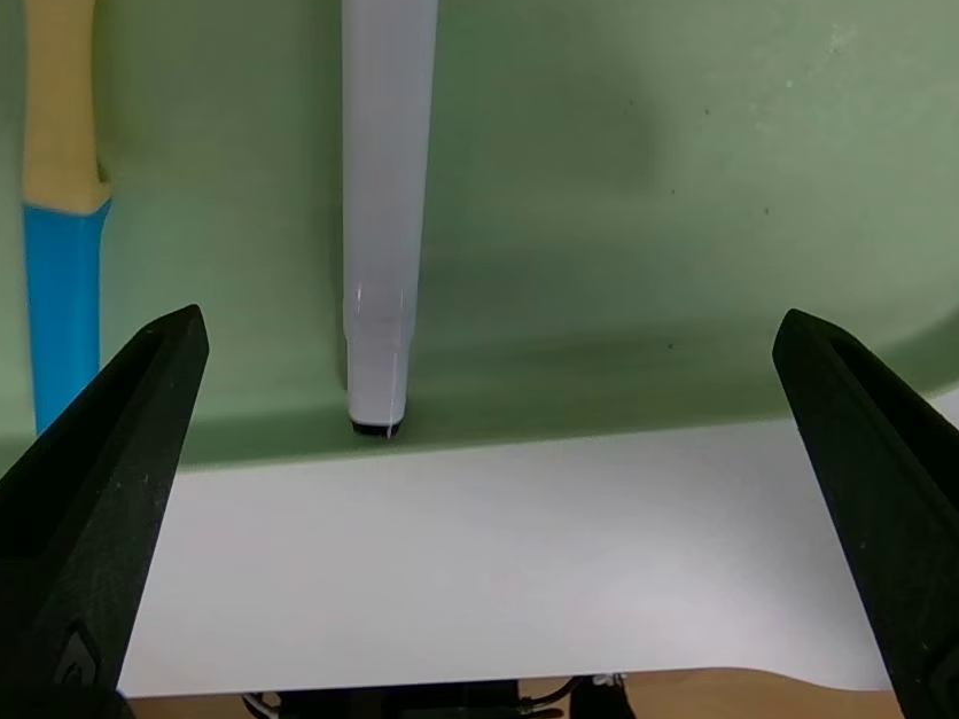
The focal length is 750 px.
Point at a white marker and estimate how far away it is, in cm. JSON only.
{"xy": [384, 2], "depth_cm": 12.6}
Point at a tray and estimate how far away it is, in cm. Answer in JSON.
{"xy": [762, 131], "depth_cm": 14.9}
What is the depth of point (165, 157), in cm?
15.5
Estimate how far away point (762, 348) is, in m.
0.180
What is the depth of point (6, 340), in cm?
18.5
